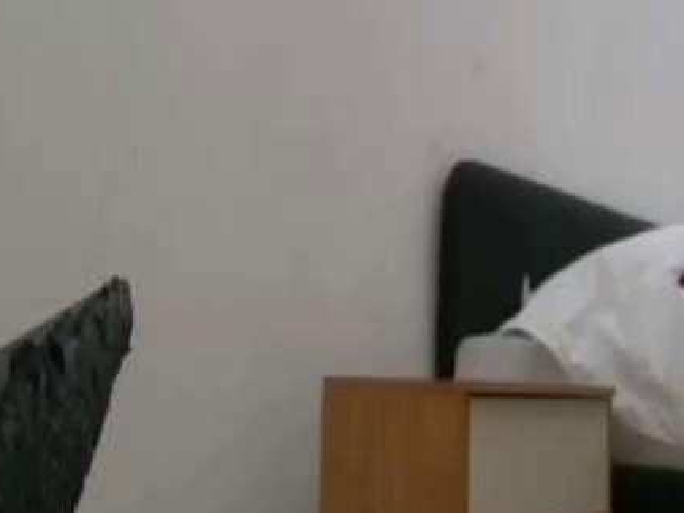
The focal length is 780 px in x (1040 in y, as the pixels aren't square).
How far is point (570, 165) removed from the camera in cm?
199.4

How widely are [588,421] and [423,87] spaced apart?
705 millimetres

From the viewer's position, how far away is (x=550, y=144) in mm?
1943

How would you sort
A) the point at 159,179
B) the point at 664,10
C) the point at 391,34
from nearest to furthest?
the point at 159,179
the point at 391,34
the point at 664,10

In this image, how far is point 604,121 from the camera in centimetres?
208.6

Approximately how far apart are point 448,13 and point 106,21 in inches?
30.99

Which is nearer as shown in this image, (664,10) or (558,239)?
(558,239)

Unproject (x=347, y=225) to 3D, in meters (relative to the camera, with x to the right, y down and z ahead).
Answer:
(0.013, -0.046, 1.549)

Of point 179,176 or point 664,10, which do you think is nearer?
point 179,176

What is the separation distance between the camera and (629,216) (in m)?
2.053

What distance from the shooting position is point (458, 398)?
104.6 cm

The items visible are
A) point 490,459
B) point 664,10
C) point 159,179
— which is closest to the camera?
point 490,459

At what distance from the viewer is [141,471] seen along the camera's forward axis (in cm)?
127.1

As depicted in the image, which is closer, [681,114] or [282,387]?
[282,387]

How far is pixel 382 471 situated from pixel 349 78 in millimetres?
666

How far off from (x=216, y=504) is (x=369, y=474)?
0.336 metres

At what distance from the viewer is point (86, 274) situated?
48.12 inches

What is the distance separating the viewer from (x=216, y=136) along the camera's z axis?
4.532ft

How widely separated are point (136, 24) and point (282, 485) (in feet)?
2.175

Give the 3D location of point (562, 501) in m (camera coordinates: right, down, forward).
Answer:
(0.342, 0.284, 1.161)

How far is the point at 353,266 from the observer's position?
5.112 ft

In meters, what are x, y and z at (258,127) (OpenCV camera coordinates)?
(-0.151, -0.177, 1.436)

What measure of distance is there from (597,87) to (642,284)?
0.779 m
